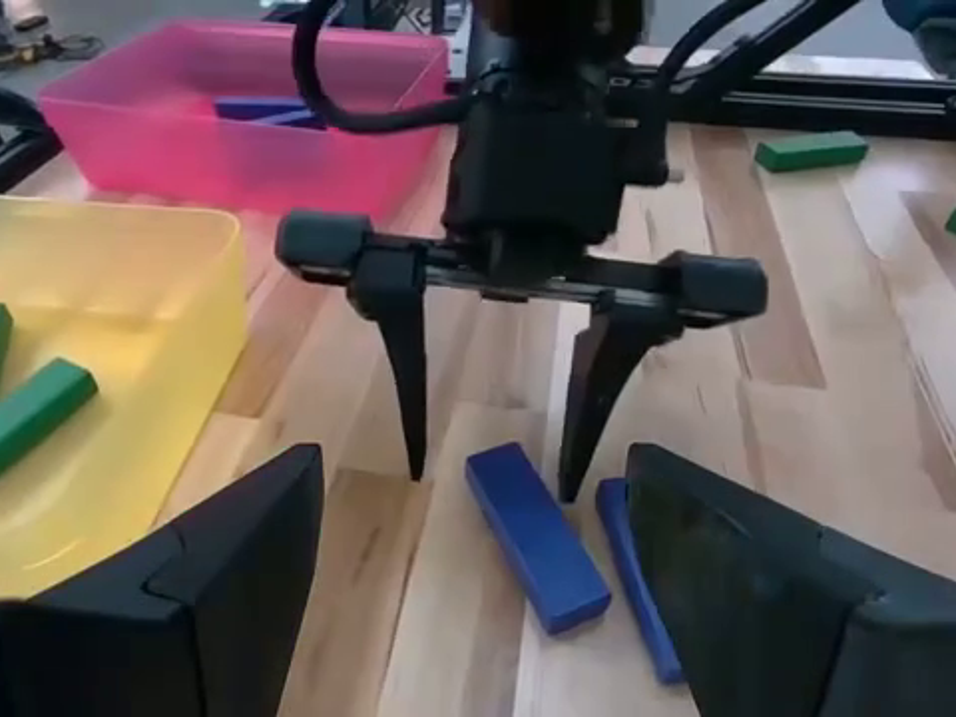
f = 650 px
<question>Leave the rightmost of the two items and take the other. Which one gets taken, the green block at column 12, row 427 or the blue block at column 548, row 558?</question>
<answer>the green block</answer>
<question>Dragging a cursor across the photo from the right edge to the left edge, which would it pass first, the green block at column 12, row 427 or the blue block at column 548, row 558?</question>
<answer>the blue block</answer>
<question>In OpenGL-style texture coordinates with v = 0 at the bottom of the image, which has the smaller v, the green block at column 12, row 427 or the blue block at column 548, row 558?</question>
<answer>the blue block</answer>
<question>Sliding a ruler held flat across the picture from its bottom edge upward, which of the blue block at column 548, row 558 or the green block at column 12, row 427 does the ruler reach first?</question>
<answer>the blue block</answer>
